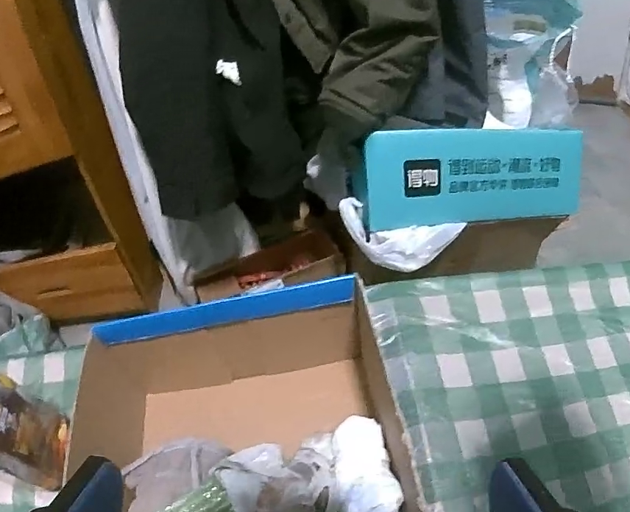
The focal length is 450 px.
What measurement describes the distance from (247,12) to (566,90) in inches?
19.44

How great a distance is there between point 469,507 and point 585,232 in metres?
1.012

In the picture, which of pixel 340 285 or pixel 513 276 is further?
pixel 513 276

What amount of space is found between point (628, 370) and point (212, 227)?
2.382 feet

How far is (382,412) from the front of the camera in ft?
1.025

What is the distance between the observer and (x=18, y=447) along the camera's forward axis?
28.3cm

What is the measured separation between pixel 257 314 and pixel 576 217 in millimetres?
1093

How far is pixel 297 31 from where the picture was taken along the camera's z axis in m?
0.574

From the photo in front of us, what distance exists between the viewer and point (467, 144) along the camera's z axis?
0.572m

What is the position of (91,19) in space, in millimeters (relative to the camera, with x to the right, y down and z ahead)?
(-310, -353, 528)

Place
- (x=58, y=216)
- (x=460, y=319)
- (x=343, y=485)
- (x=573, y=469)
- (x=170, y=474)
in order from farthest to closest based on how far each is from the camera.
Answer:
(x=58, y=216) → (x=460, y=319) → (x=573, y=469) → (x=170, y=474) → (x=343, y=485)

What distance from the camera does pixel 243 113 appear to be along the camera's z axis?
1.962ft

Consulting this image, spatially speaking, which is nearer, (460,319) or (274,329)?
(274,329)

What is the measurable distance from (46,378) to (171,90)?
0.382 m

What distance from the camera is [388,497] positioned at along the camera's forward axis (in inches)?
9.87

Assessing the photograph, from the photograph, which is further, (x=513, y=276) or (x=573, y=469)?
(x=513, y=276)

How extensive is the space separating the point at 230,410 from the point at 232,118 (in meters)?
0.398

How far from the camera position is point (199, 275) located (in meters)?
0.857

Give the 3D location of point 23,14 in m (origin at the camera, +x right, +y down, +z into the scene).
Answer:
(-0.410, -0.374, 0.488)

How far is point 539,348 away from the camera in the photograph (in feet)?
1.363

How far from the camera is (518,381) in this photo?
39.1 centimetres

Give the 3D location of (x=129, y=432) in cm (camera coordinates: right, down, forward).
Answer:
(-16.7, 15.3, 35.6)

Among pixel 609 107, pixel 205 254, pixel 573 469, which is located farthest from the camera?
pixel 609 107
